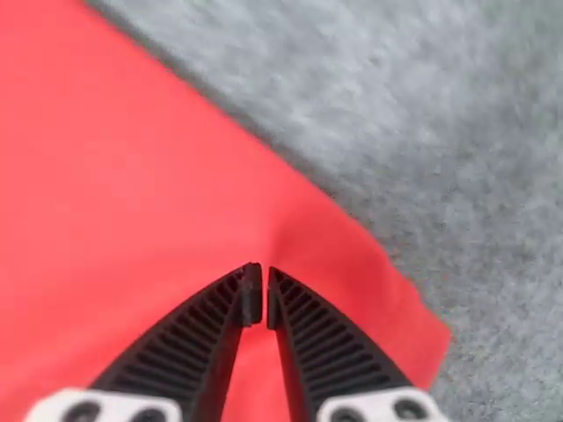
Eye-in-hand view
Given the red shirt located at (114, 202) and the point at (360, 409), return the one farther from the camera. My answer is the red shirt located at (114, 202).
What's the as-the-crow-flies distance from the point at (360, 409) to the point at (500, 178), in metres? It comes to 0.112 m.
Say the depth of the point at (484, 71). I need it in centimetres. Close to 13.8 cm.
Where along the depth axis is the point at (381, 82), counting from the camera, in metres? Approximately 0.137 m.
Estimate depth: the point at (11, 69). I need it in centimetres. Around 12.1 cm.
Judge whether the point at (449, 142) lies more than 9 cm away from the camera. Yes
